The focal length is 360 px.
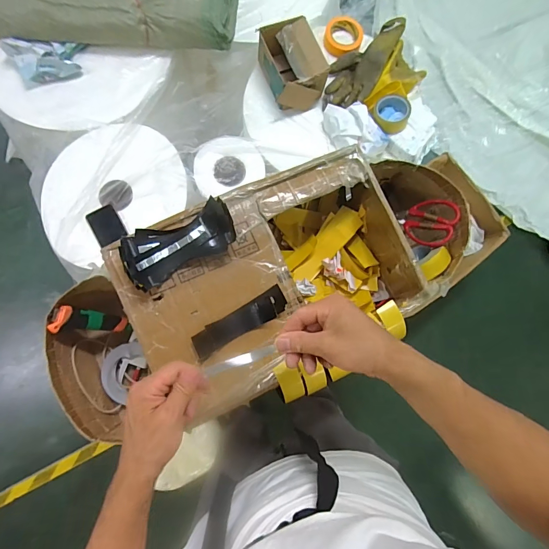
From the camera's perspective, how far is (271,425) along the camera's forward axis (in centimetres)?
118.5

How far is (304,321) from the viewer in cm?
42.6

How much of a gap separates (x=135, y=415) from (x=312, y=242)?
1.436 feet

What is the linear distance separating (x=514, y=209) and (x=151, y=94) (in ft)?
4.855

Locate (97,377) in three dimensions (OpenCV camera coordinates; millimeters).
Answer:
(-322, 188, 648)

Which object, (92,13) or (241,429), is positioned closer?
(92,13)

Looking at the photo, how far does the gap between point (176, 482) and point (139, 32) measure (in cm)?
130.1

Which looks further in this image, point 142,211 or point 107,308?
point 142,211

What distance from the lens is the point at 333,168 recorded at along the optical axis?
61.1 cm

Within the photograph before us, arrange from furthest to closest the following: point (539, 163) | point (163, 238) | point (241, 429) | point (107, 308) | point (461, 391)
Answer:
point (539, 163)
point (241, 429)
point (107, 308)
point (163, 238)
point (461, 391)

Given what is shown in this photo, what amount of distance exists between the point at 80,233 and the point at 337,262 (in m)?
0.643

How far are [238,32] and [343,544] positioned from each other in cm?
116.4

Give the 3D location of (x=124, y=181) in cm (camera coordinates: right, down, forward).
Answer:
(-38.7, -24.1, 91.8)

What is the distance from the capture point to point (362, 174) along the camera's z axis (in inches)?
24.07

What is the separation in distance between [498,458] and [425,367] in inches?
4.18

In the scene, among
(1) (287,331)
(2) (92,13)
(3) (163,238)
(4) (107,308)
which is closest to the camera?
(1) (287,331)

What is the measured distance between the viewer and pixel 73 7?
899 mm

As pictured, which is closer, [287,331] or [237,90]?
[287,331]

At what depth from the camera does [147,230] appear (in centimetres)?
55.5

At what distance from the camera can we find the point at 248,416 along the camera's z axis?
4.147 ft

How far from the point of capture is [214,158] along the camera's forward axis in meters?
0.937

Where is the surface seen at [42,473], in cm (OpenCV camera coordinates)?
(-82.5, 70.6, 126.7)

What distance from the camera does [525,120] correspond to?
156.6 cm
